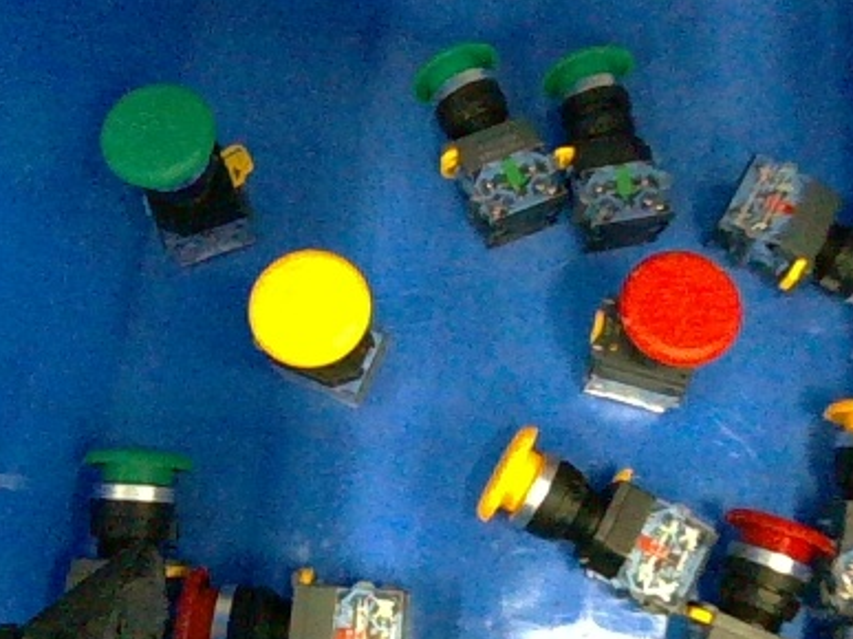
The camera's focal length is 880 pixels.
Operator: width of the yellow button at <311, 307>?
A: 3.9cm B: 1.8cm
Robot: A
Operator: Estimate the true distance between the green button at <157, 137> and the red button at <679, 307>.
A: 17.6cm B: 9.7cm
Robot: A
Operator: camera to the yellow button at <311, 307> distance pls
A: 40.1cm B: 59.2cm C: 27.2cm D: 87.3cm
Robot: C
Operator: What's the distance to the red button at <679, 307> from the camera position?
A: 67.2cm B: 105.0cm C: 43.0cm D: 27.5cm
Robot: D
